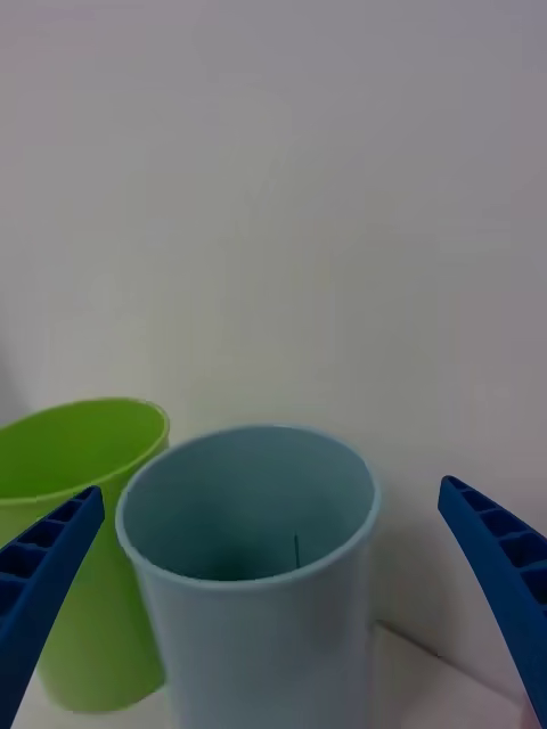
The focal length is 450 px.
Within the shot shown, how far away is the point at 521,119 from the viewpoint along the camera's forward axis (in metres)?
0.234

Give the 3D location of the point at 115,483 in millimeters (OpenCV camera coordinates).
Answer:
(-106, 80, 309)

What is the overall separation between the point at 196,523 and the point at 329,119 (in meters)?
0.313

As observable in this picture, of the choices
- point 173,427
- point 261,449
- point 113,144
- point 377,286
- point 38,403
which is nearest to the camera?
point 377,286

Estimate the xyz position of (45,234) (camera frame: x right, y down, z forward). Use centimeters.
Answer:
(-29.9, -17.9, 59.4)

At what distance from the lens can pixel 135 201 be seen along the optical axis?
45.5 cm

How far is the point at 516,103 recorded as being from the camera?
233 mm

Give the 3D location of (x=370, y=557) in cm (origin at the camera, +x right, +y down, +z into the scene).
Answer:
(9.4, 17.5, 41.1)

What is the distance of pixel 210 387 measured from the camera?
0.475 metres

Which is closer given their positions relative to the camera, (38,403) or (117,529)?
(117,529)

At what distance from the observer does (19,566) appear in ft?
0.362

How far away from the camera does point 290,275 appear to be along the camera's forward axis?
363 millimetres

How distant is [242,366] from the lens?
433 millimetres

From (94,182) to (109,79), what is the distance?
10.7cm

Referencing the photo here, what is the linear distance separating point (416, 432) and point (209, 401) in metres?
0.230

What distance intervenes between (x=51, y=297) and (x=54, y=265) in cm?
5.4

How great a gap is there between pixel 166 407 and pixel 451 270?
36.9 cm

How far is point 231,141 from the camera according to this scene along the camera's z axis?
0.356 m

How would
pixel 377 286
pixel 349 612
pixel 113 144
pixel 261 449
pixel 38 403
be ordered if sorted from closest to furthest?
pixel 349 612 → pixel 377 286 → pixel 261 449 → pixel 113 144 → pixel 38 403

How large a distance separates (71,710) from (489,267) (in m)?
0.479

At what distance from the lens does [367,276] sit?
1.048 feet

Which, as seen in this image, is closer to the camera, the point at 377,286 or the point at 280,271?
the point at 377,286

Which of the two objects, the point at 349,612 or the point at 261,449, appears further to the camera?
the point at 261,449
